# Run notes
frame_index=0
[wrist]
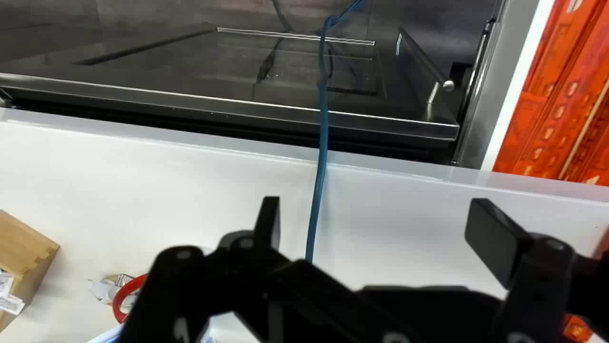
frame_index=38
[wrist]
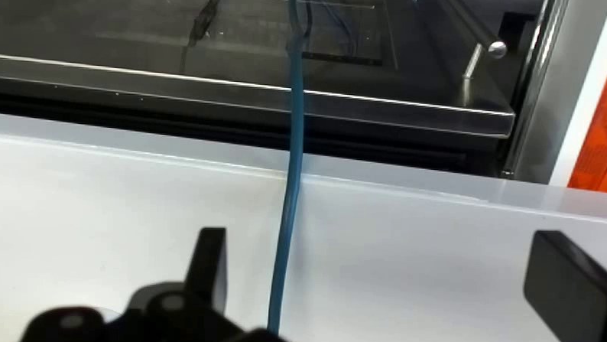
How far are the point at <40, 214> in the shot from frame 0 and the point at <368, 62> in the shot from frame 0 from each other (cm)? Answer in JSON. {"value_cm": 55.1}
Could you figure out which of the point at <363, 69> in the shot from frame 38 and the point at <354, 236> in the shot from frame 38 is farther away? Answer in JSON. {"value": "point at <363, 69> in the shot from frame 38"}
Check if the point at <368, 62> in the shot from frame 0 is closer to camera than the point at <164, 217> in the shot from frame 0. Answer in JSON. {"value": false}
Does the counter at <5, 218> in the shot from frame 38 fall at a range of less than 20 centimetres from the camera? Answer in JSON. {"value": false}
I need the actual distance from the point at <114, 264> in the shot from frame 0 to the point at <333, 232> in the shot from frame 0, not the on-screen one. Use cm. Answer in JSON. {"value_cm": 32.3}
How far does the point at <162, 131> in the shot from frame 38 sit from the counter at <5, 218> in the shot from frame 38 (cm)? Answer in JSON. {"value_cm": 13.5}
